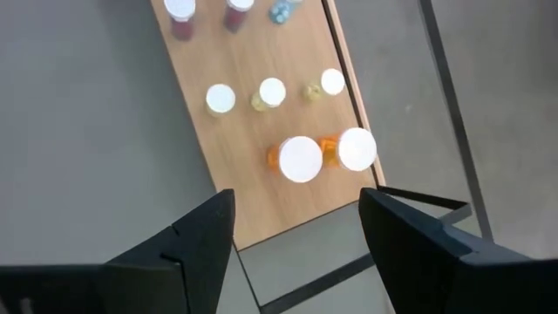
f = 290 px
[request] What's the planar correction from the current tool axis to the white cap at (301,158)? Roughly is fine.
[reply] 1 cm to the right, 4 cm down
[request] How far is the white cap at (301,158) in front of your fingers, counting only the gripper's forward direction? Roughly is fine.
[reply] 16 cm
